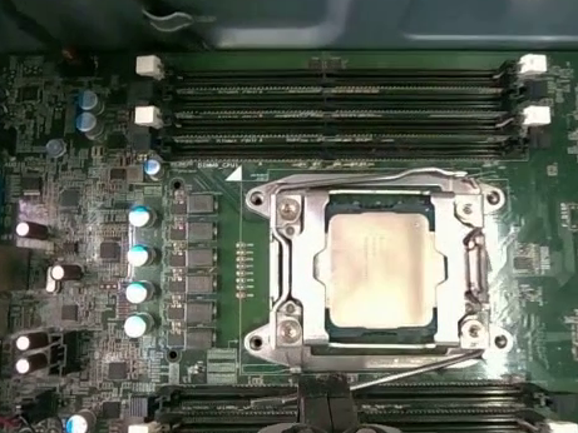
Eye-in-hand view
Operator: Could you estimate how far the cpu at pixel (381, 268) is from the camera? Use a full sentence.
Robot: In this image, the depth of the cpu at pixel (381, 268) is roughly 7.4 inches.
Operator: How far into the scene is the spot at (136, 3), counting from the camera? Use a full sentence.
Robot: From the lens, the spot at (136, 3) is about 6.8 inches away.
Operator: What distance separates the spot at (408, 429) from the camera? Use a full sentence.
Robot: The image puts the spot at (408, 429) at a depth of 7.2 inches.
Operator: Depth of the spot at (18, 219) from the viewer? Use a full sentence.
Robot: From the viewpoint of this photo, the spot at (18, 219) is 7.8 inches away.
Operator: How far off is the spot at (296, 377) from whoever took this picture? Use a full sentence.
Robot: Measured from the camera, the spot at (296, 377) is 7.5 inches away.
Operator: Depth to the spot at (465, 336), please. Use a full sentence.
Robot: The distance from the camera to the spot at (465, 336) is 7.3 inches.
